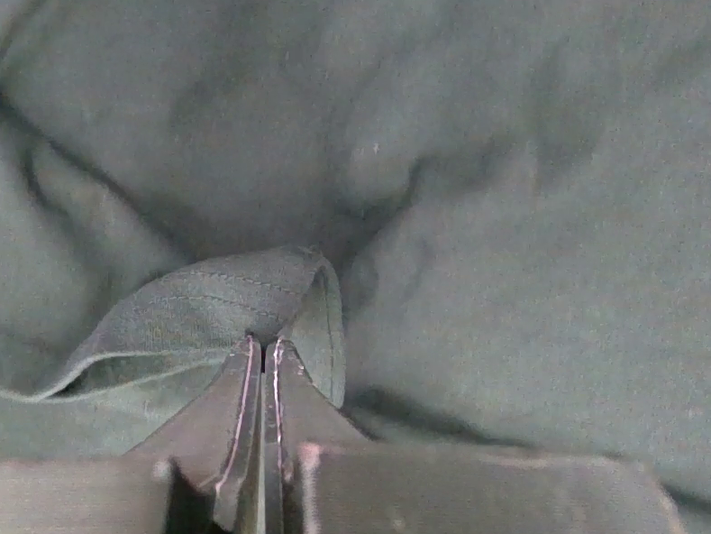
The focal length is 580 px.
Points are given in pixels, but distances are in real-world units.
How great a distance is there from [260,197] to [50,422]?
0.141 meters

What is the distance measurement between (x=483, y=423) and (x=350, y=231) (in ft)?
0.281

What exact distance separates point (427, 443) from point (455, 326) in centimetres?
4.6

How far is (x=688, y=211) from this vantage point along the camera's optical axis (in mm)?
190

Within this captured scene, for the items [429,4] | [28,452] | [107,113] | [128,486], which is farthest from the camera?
[28,452]

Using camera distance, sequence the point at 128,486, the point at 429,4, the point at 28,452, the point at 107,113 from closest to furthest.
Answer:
the point at 128,486
the point at 429,4
the point at 107,113
the point at 28,452

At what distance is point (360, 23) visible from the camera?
0.600 ft

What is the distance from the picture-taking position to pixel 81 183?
20.3 cm

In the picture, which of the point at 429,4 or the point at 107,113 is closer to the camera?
the point at 429,4

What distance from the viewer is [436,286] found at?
8.11 inches

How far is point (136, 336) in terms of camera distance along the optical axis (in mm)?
153

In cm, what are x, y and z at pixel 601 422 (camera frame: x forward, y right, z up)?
(21.4, 8.4, -5.4)

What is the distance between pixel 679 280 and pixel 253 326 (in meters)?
0.136

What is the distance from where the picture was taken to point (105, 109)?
199 mm

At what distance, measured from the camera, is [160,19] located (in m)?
0.188

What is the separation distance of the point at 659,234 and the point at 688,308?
2.6 cm

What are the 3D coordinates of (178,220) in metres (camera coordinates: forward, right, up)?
(0.209, -0.066, 0.017)

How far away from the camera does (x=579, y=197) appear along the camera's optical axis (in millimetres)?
192

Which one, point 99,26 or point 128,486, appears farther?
point 99,26

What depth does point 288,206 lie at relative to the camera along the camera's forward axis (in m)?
0.203

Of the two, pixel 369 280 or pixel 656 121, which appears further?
pixel 369 280

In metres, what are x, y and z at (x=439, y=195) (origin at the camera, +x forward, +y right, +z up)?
(0.196, 0.026, 0.023)

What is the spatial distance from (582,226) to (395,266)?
0.059m
